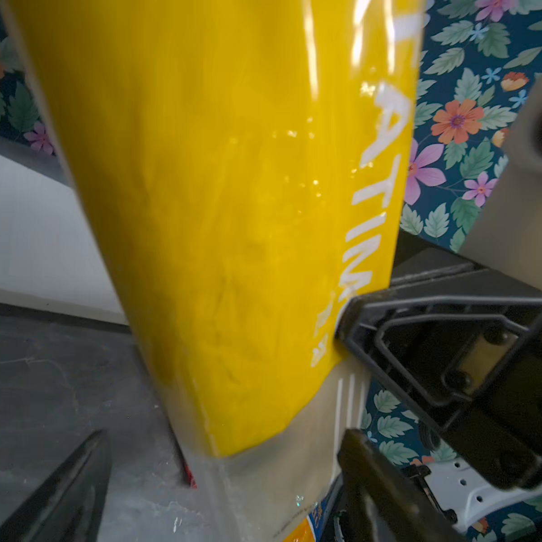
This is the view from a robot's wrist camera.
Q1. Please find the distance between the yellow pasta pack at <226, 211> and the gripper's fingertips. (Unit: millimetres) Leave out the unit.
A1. 73

